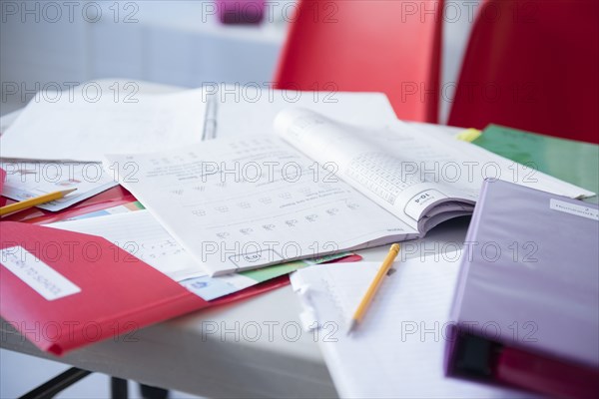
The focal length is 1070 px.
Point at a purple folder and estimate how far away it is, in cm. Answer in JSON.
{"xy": [527, 291], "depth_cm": 72.9}
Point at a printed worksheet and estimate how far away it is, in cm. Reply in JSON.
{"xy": [252, 201], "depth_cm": 92.8}
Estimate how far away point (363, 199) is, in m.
0.957
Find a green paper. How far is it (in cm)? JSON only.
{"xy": [546, 155], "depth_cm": 112.5}
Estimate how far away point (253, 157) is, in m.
1.026
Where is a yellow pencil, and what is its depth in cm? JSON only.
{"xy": [373, 287], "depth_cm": 79.6}
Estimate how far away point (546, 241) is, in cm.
79.9
